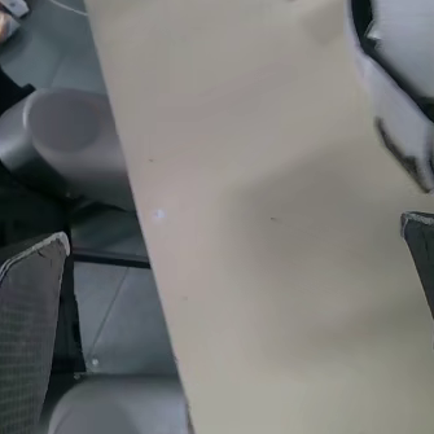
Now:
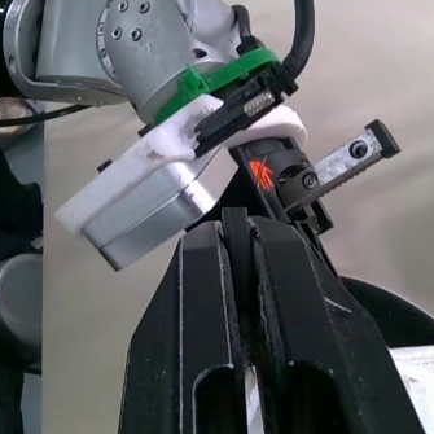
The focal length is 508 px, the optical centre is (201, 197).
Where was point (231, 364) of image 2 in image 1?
on the gripper
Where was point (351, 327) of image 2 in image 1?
on the gripper
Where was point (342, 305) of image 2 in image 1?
on the gripper
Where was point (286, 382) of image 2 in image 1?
on the gripper
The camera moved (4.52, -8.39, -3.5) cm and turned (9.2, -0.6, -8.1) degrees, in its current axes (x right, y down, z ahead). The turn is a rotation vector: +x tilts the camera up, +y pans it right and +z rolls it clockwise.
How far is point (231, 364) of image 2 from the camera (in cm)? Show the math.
Match in image 1: it moves with the camera, so can't triangulate
Estimated depth ≈ 6.2 cm
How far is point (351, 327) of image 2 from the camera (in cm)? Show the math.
Match in image 1: it moves with the camera, so can't triangulate
Estimated depth ≈ 6.7 cm
